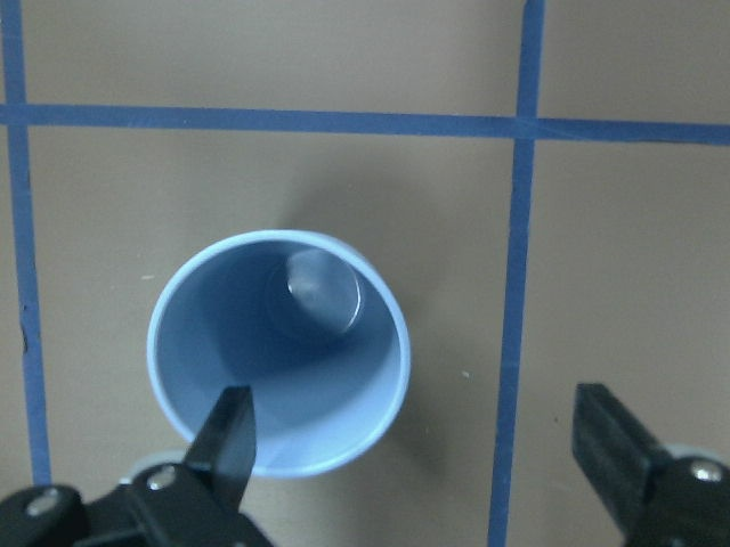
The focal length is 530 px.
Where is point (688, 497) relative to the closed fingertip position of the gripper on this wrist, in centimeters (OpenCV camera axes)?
(4.4, 0.1, -6.6)

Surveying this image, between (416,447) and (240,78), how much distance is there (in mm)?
201

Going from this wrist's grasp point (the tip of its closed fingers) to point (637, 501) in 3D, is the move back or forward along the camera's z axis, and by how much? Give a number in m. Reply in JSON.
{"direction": "back", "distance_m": 0.051}

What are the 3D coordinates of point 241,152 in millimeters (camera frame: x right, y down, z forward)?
(-63, -57, 253)

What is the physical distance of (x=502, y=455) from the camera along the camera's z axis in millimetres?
275

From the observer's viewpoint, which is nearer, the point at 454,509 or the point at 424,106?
the point at 424,106

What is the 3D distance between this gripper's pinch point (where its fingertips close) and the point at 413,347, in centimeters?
10.9

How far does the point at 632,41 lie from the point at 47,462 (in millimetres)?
356

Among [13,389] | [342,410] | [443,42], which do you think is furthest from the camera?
[13,389]

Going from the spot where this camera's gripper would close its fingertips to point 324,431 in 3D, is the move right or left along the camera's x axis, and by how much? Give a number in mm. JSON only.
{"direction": "left", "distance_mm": 29}

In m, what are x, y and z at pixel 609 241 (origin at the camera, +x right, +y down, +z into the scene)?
(0.115, -0.015, 0.260)

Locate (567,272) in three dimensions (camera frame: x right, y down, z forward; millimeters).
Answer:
(95, 1, 262)

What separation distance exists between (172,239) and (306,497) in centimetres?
14.8

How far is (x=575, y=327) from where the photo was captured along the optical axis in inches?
10.47

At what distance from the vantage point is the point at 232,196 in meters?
0.256

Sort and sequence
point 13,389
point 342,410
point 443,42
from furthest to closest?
1. point 13,389
2. point 443,42
3. point 342,410

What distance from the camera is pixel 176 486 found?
0.098 m

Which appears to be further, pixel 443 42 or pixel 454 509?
pixel 454 509

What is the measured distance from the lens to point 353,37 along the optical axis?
246mm

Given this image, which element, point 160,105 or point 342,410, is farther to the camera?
point 160,105

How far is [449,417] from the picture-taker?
0.272 metres

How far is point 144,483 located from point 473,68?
22.0cm

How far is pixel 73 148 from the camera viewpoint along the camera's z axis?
252mm

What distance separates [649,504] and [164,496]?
0.280 feet

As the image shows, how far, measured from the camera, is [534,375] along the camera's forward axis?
269 millimetres

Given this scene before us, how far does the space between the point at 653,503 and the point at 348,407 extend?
0.119 metres

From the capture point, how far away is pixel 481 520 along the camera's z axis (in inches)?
11.05
